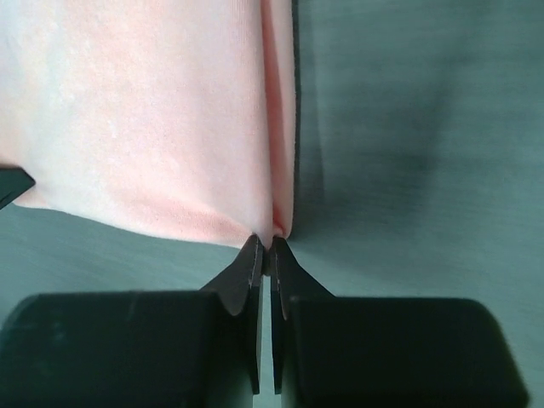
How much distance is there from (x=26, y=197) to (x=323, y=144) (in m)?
0.217

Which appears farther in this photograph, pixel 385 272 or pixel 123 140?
pixel 123 140

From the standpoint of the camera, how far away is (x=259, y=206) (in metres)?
0.140

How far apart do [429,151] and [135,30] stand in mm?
126

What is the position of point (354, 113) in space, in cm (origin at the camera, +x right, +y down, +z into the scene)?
(2.9, -3.2, 11.6)

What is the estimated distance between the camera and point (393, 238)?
12.8 cm

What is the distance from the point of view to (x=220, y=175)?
145 millimetres

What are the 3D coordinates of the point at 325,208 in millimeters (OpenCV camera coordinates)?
(22, 2, 137)

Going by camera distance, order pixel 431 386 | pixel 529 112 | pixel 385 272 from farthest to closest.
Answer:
pixel 385 272 > pixel 529 112 > pixel 431 386

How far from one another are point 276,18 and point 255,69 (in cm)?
1.8

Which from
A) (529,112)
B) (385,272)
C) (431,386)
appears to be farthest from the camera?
(385,272)

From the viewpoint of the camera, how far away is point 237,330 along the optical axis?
62 millimetres

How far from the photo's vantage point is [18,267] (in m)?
0.335

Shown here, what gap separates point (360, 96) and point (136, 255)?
176 millimetres

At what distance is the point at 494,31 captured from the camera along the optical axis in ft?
0.294

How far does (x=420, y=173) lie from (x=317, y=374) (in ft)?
0.310

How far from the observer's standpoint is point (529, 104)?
0.092 metres

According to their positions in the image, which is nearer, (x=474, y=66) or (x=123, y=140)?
(x=474, y=66)

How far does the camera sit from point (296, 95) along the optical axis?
123mm

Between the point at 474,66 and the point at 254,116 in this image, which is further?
the point at 254,116

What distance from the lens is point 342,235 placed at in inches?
5.47

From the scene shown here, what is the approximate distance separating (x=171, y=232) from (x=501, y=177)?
0.476 ft

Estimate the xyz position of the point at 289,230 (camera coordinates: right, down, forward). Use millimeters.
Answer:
(7, 11, 145)
